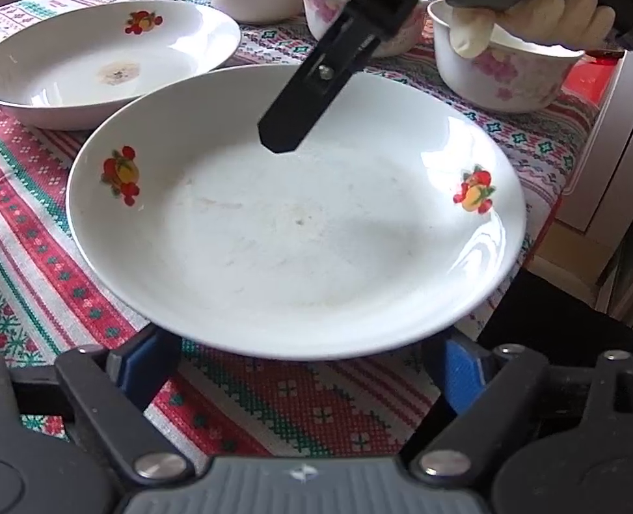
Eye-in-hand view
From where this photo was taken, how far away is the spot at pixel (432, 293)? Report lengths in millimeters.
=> Somewhere near 165 mm.
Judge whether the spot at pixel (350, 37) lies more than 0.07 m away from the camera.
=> Yes
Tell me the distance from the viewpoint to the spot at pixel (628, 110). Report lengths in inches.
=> The depth is 27.7 in.
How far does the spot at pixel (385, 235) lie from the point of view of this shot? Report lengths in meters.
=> About 0.191 m from the camera.
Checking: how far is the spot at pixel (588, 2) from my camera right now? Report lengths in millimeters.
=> About 180 mm.
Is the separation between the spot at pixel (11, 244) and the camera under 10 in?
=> Yes
